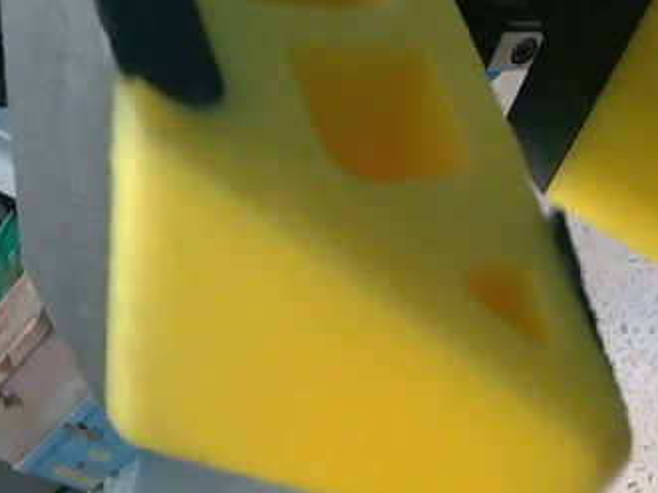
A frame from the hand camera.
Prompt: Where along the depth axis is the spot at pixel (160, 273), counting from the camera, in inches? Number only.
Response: 2.0

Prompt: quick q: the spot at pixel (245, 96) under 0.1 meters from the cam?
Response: yes

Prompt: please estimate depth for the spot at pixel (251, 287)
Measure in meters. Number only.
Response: 0.048

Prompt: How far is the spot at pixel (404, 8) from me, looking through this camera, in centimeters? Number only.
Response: 5.6

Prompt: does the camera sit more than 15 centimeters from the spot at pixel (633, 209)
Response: no

